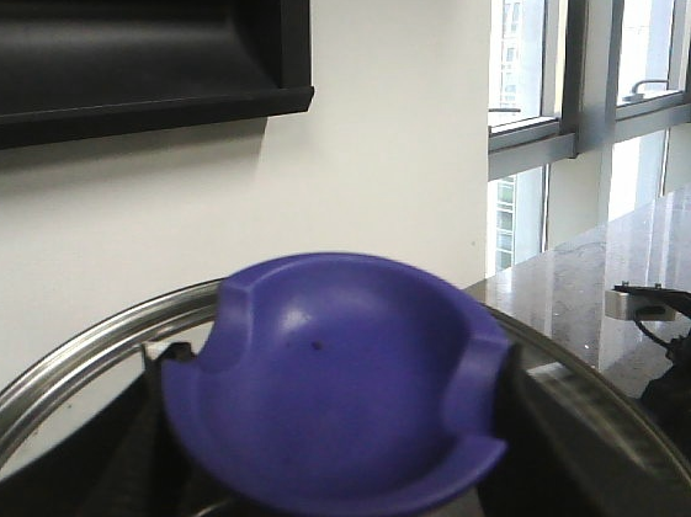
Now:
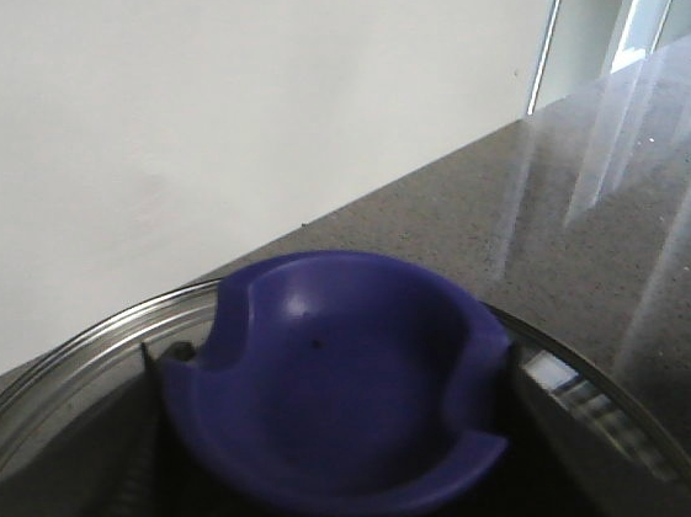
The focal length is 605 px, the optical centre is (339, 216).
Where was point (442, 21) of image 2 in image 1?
[399, 212]
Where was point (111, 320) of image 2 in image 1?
moved
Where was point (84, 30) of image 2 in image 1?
[159, 237]
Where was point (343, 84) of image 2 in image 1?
hidden
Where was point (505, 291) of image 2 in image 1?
hidden
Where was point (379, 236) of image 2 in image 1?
hidden
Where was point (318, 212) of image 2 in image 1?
hidden
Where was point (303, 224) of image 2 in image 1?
hidden
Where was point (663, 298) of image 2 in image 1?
hidden
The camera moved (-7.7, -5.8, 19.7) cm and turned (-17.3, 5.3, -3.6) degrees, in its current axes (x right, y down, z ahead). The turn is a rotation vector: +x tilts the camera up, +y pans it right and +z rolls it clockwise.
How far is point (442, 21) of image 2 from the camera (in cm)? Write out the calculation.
Match in image 1: (399, 212)
Lens distortion: small
With the camera's turn undone = (399, 212) rotated by (17.3, -5.3, 3.6) degrees = (350, 26)
Shift in x = 350 - 442 = -92 px
Pixels from centre = 350 - 339 = 11 px
Depth = (focal length * move right - pixels from centre * move ahead) / shift = (605 * (-7.7) - 11 * 19.7) / (-92) = (-4658.5 - 216.7) / (-92) = -4875.2 / (-92) = 53.0 cm
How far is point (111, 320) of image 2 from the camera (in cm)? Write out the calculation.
Match in image 1: it moved, so can't triangulate
Depth ~ 17.4 cm
